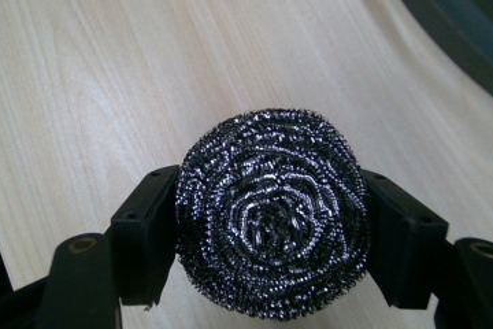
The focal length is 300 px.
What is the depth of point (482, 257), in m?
0.059
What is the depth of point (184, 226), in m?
0.071
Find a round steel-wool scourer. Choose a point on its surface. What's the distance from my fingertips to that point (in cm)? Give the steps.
Where the fingertips would meet: at (257, 181), depth ≈ 11.2 cm
Round steel-wool scourer: at (271, 214), depth ≈ 6.3 cm
Ahead = object depth - fingertip depth = 6.3 - 11.2 = -4.9 cm
Right of the fingertips ≈ -0.1 cm
Down from the fingertips ≈ 0.4 cm
Total distance = √(ahead² + right² + down²) = √((-4.9)² + (-0.1)² + 0.4²) = 4.9 cm
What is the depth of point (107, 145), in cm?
15.1
